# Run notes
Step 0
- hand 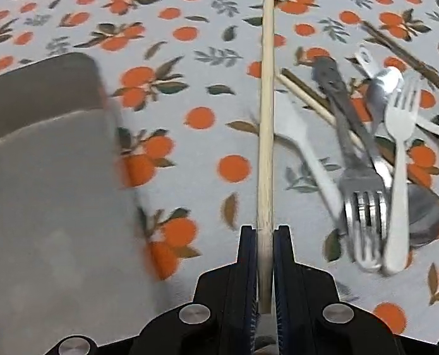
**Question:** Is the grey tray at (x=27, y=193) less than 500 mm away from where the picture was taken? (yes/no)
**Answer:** Yes

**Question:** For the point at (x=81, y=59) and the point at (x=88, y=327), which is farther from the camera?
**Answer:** point at (x=81, y=59)

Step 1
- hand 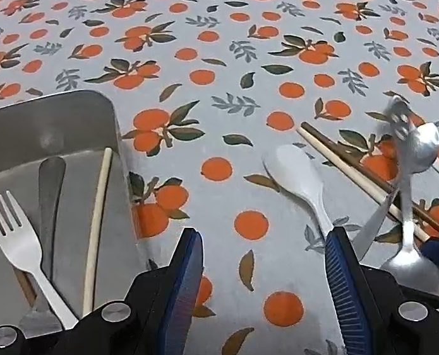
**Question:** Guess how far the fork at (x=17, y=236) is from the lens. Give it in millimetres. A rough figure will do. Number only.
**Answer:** 208

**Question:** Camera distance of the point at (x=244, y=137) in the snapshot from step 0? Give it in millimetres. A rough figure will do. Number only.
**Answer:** 261

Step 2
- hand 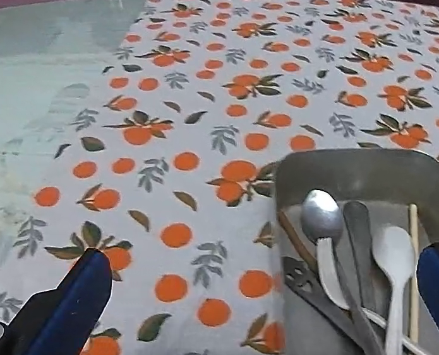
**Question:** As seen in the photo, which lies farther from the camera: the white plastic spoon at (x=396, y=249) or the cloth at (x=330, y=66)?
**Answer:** cloth

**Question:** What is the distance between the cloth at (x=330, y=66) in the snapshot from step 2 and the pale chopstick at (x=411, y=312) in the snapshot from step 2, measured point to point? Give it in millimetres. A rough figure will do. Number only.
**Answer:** 301

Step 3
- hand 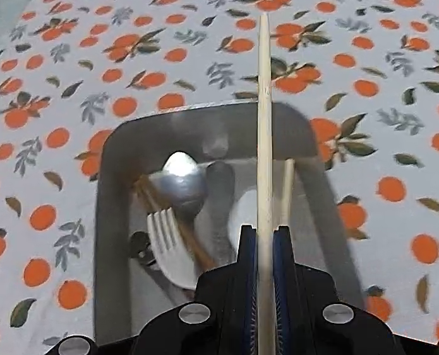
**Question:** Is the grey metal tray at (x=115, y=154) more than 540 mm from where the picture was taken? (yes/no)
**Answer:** No

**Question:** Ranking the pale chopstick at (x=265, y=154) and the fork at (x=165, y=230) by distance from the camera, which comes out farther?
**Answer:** fork

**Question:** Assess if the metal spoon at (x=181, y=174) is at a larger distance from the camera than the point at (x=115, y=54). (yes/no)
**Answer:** No

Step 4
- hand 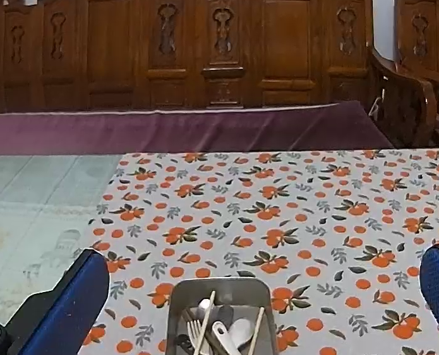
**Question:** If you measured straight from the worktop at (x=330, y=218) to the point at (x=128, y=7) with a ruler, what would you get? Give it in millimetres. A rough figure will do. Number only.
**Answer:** 1202

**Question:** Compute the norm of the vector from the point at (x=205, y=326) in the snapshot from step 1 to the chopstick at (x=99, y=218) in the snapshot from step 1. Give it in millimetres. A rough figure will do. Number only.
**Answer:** 93

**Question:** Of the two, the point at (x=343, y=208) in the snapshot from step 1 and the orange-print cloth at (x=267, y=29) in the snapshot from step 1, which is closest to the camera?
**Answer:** point at (x=343, y=208) in the snapshot from step 1

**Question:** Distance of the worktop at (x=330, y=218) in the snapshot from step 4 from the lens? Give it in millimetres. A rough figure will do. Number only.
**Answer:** 667

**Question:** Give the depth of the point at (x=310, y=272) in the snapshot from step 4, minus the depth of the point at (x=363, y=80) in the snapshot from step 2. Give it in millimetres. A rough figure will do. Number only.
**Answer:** 154

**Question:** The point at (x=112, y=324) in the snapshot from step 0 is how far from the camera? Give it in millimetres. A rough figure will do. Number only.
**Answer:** 196

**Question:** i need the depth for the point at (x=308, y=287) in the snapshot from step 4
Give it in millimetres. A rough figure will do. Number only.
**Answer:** 532

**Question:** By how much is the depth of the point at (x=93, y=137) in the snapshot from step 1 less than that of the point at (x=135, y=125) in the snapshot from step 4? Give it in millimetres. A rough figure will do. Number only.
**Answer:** 1095

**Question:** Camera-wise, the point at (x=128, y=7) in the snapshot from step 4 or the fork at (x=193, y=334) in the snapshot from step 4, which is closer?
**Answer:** fork at (x=193, y=334) in the snapshot from step 4

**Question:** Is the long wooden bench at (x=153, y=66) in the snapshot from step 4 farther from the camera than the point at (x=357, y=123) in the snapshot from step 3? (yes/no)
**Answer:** Yes

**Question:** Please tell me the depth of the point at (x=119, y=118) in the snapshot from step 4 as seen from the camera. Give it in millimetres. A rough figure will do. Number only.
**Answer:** 1425

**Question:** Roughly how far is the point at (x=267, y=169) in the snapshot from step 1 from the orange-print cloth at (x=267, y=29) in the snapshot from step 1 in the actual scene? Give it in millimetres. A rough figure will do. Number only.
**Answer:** 191

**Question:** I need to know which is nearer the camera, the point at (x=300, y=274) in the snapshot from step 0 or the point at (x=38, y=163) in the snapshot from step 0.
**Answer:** point at (x=300, y=274) in the snapshot from step 0

